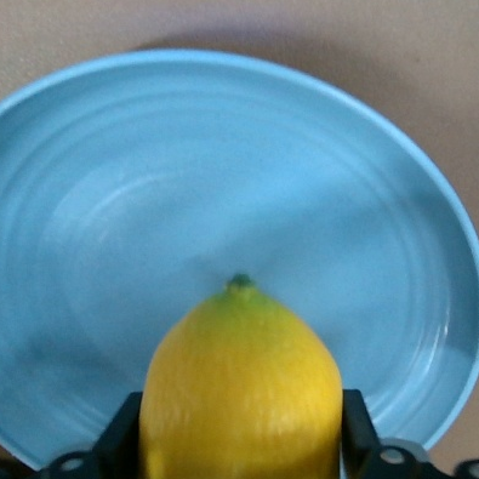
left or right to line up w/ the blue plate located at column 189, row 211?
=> left
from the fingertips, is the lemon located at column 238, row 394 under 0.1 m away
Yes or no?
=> yes
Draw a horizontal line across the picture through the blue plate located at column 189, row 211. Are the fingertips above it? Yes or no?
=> no
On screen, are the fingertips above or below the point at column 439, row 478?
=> above
